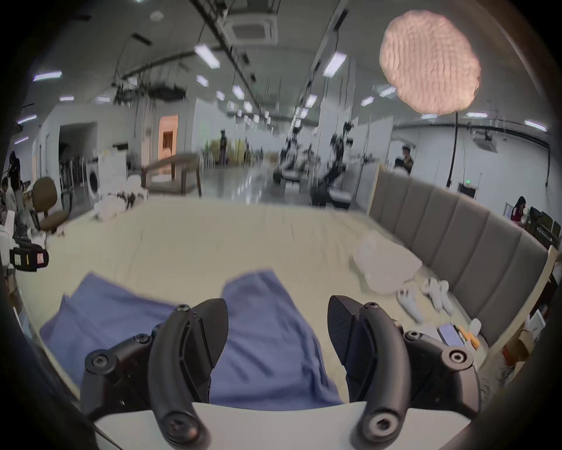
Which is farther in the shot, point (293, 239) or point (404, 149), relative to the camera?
point (404, 149)

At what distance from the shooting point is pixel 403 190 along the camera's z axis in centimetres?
75.3

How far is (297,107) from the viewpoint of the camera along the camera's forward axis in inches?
250.75

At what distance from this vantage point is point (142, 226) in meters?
0.591

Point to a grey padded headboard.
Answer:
(456, 237)

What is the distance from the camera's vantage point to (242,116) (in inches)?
248.17

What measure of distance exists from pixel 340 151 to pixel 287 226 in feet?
7.184

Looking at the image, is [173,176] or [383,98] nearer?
[173,176]

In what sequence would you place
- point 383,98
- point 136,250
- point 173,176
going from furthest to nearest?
1. point 383,98
2. point 173,176
3. point 136,250

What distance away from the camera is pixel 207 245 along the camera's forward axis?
553mm

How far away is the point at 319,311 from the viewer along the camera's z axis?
1.200 feet

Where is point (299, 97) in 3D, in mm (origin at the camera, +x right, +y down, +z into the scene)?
(824, -5863, 6144)

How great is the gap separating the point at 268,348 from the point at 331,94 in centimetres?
680.5

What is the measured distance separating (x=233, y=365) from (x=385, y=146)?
3.067 metres

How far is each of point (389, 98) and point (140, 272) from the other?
9246 mm

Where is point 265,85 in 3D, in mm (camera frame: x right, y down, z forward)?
(-726, -6341, 5822)

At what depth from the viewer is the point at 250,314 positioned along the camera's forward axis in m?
0.334

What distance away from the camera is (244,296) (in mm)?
382
